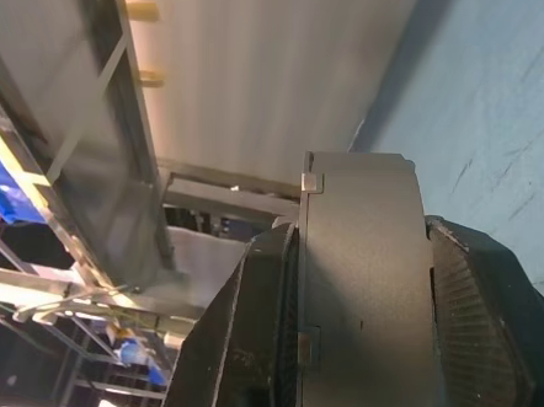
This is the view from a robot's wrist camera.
(1) What is the direct line distance between the case near (361,294) and point (47,95)?
(A) 103.1 cm
(B) 52.9 cm
(C) 27.1 cm
Solution: B
(2) Along the camera's depth axis, how much farther is the case near (361,294) than point (495,338)?
(A) 2.2 cm
(B) 4.4 cm
(C) 1.1 cm
(D) 0.5 cm
Solution: A
(3) Range to point (47,202)?
(A) 63.8 cm
(B) 125.3 cm
Solution: A
(4) Where along the depth axis is point (47,95), counting from the camera?
(A) 82.8 cm
(B) 53.1 cm
Solution: B
(5) Which sits in front relative to the camera, point (517,207) or point (346,328)?
(A) point (346,328)
(B) point (517,207)
Solution: A
(6) What's the distance to point (457,250) from the camera position?
(A) 13.3 cm
(B) 7.7 cm
(C) 4.4 cm
Solution: B
(7) Find the distance between point (440,359) and the camera.
(A) 8.1 cm
(B) 13.8 cm
Solution: A
(8) how far point (440,359) from point (47,202)
(A) 31.4 cm
(B) 63.8 cm
Solution: B
